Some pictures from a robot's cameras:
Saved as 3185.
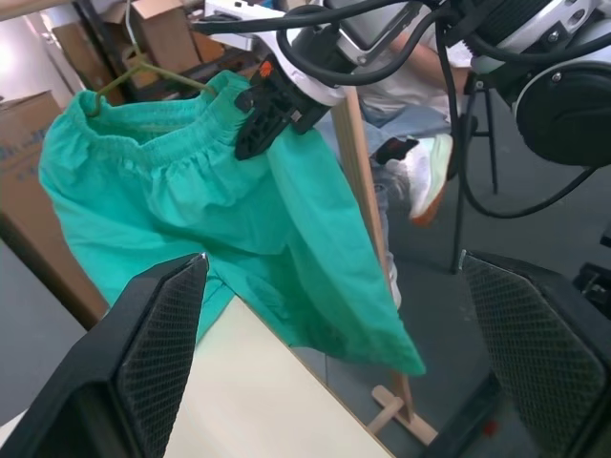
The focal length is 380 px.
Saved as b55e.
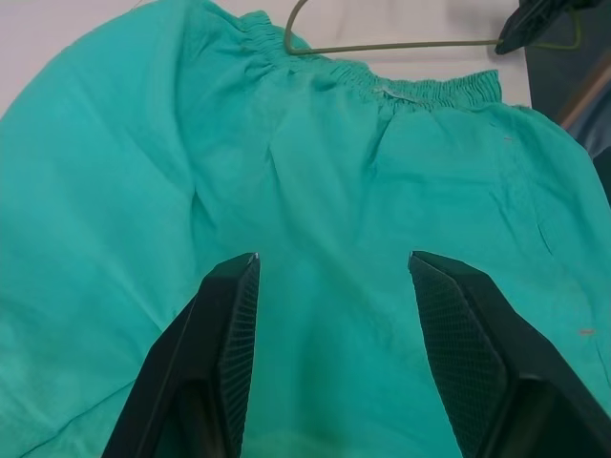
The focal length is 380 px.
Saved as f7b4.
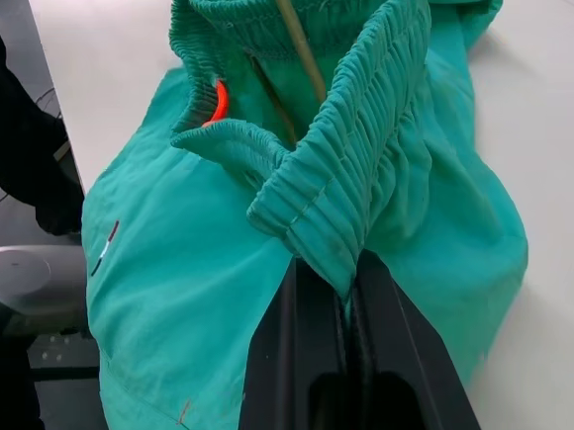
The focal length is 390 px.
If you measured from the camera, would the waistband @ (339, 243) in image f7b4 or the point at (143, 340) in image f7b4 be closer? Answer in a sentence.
Comparing the waistband @ (339, 243) in image f7b4 with the point at (143, 340) in image f7b4, the nearer to the camera is the waistband @ (339, 243) in image f7b4.

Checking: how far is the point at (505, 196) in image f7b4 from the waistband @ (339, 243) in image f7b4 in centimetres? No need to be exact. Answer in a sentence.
The distance of the point at (505, 196) in image f7b4 from the waistband @ (339, 243) in image f7b4 is about 13 centimeters.

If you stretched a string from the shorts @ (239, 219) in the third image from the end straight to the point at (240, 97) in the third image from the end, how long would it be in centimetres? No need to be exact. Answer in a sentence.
Measured point to point, the shorts @ (239, 219) in the third image from the end and the point at (240, 97) in the third image from the end are 14 centimeters apart.

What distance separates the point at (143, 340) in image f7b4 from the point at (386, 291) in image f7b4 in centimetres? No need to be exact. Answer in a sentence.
The direct distance between the point at (143, 340) in image f7b4 and the point at (386, 291) in image f7b4 works out to 12 centimeters.

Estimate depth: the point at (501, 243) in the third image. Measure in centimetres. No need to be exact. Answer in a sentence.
The depth of the point at (501, 243) in the third image is 16 centimeters.

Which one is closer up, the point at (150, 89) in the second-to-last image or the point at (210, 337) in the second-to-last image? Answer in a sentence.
Out of the point at (150, 89) in the second-to-last image and the point at (210, 337) in the second-to-last image, closest to the camera is the point at (210, 337) in the second-to-last image.

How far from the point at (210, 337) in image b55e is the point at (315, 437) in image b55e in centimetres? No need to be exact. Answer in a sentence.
As the crow flies, the point at (315, 437) in image b55e to the point at (210, 337) in image b55e is 12 centimeters.

